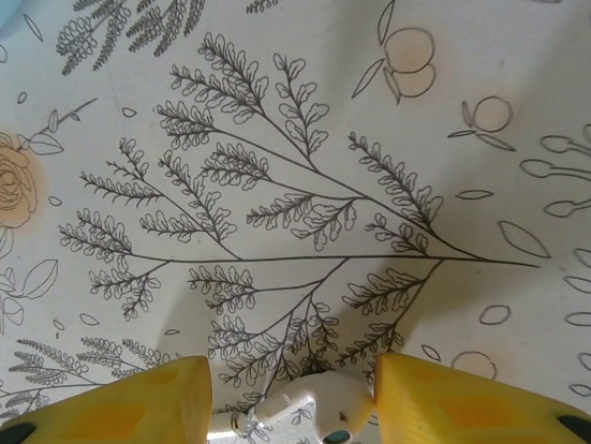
**Depth to point x=572, y=76, please. Answer in a sentence.**
The depth of point x=572, y=76 is 76 mm.

**Depth to point x=456, y=388, please. Answer in a sentence.**
The depth of point x=456, y=388 is 74 mm.

**Depth to point x=42, y=60, please. Answer in a sentence.**
The depth of point x=42, y=60 is 110 mm.

**Depth to point x=26, y=162, please. Answer in a sentence.**
The depth of point x=26, y=162 is 120 mm.

